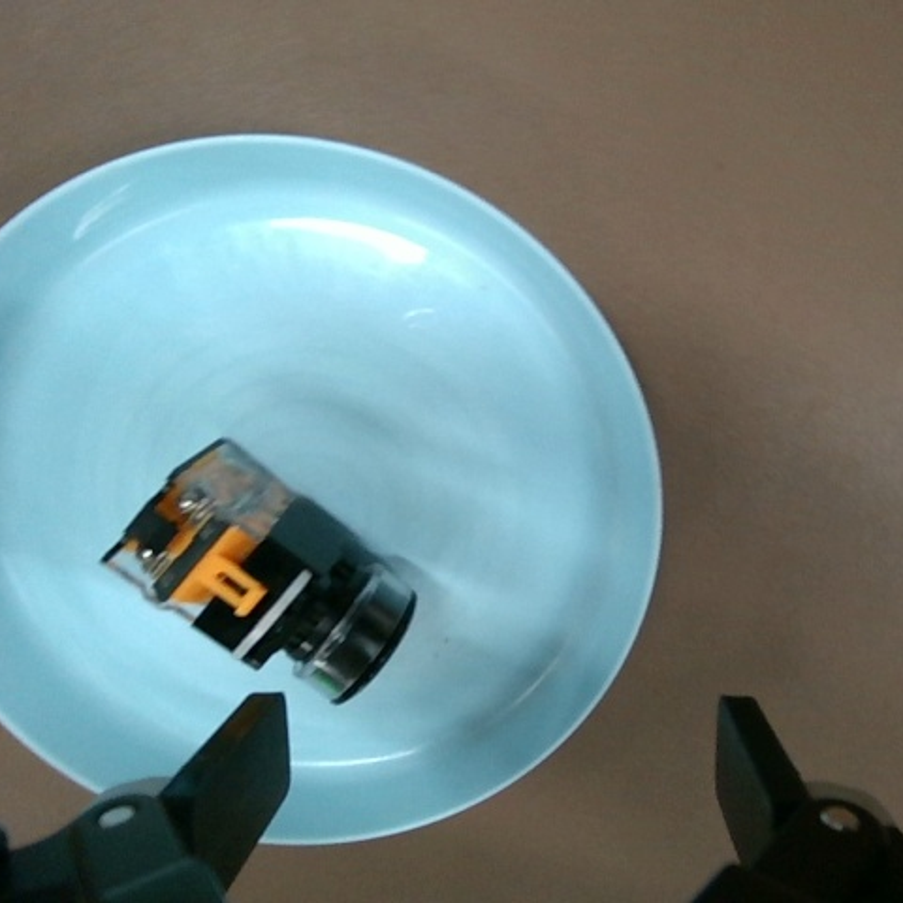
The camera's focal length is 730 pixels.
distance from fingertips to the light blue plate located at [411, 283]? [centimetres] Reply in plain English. Straight-line range from the fingertips to the light blue plate: 11.1 cm.
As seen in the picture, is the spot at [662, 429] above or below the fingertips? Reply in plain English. In the picture, the spot at [662, 429] is above the fingertips.
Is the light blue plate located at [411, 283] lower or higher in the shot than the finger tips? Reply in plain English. In the shot, the light blue plate located at [411, 283] appears higher than the finger tips.
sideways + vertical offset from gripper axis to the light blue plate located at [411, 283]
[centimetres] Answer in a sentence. To center the light blue plate located at [411, 283] on the tool axis, the gripper moves 2.4 cm to the left and 10.5 cm up.
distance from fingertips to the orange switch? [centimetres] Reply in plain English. Straight-line range from the fingertips to the orange switch: 6.7 cm.
